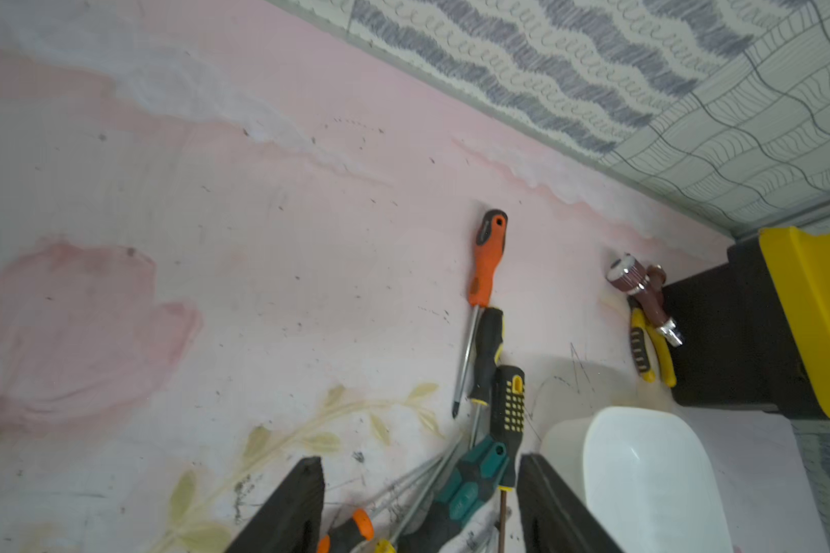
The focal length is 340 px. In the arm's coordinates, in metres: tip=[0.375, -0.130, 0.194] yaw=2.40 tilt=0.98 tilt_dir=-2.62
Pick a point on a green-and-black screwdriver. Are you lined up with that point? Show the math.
Green-and-black screwdriver: at (466, 492)
Spot straight below the gripper: (317, 464)
Error right in the picture: about 0.099 m
Error up in the picture: about -0.018 m
Picture right, in the arm's axes = (cos(yaw), sin(yaw)) = (cos(2.40), sin(2.40)) = (-0.737, 0.675)
Picture up, in the arm's axes = (-sin(yaw), cos(yaw)) = (-0.675, -0.737)
Move = error right * picture right + error up * picture up = 0.099 * (-0.737, 0.675) + (-0.018) * (-0.675, -0.737) = (-0.061, 0.080) m
New position = tip + move = (0.375, -0.130) + (-0.061, 0.080) = (0.314, -0.050) m
Distance to move = sqrt((-0.061)^2 + 0.080^2) = 0.101 m
Lined up (within 0.02 m)? 0.101 >= 0.02, so no
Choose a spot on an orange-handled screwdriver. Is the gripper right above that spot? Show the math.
Orange-handled screwdriver: at (489, 260)
Spot straight below the gripper: (317, 464)
Error right in the picture: about 0.141 m
Error up in the picture: about 0.169 m
Picture right, in the arm's axes = (cos(yaw), sin(yaw)) = (cos(2.40), sin(2.40)) = (-0.737, 0.675)
Picture up, in the arm's axes = (-sin(yaw), cos(yaw)) = (-0.675, -0.737)
Move = error right * picture right + error up * picture up = 0.141 * (-0.737, 0.675) + 0.169 * (-0.675, -0.737) = (-0.218, -0.029) m
New position = tip + move = (0.375, -0.130) + (-0.218, -0.029) = (0.157, -0.159) m
Distance to move = sqrt((-0.218)^2 + (-0.029)^2) = 0.220 m
Lined up (within 0.02 m)? 0.220 >= 0.02, so no
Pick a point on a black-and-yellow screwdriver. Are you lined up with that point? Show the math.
Black-and-yellow screwdriver: at (507, 402)
Spot straight below the gripper: (317, 464)
Error right in the picture: about 0.146 m
Error up in the picture: about 0.042 m
Picture right, in the arm's axes = (cos(yaw), sin(yaw)) = (cos(2.40), sin(2.40)) = (-0.737, 0.675)
Picture up, in the arm's axes = (-sin(yaw), cos(yaw)) = (-0.675, -0.737)
Move = error right * picture right + error up * picture up = 0.146 * (-0.737, 0.675) + 0.042 * (-0.675, -0.737) = (-0.136, 0.068) m
New position = tip + move = (0.375, -0.130) + (-0.136, 0.068) = (0.239, -0.062) m
Distance to move = sqrt((-0.136)^2 + 0.068^2) = 0.152 m
Lined up (within 0.02 m)? 0.152 >= 0.02, so no
